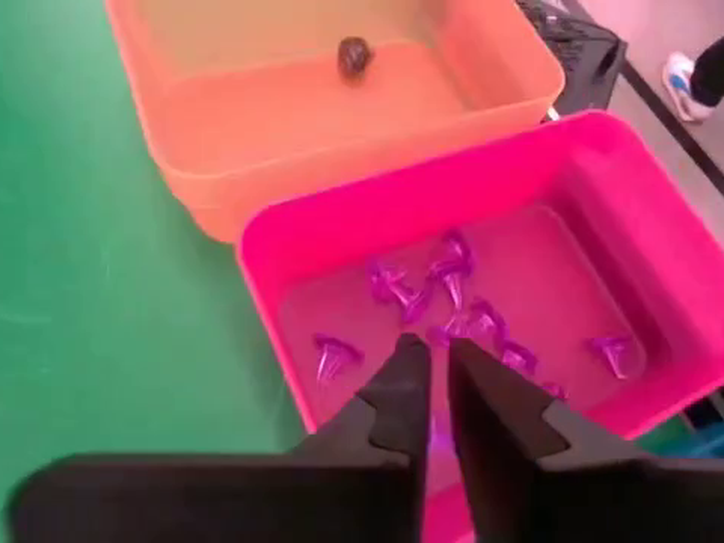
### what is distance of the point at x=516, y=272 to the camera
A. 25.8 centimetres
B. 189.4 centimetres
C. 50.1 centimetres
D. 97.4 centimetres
A. 25.8 centimetres

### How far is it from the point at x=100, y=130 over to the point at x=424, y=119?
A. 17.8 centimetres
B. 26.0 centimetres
A. 17.8 centimetres

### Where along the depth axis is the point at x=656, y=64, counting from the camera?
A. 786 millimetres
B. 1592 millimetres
B. 1592 millimetres

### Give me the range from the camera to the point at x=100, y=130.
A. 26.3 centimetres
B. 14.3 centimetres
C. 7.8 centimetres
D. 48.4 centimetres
A. 26.3 centimetres

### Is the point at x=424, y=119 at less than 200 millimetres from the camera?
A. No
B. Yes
A. No

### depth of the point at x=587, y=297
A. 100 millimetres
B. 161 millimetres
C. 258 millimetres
C. 258 millimetres

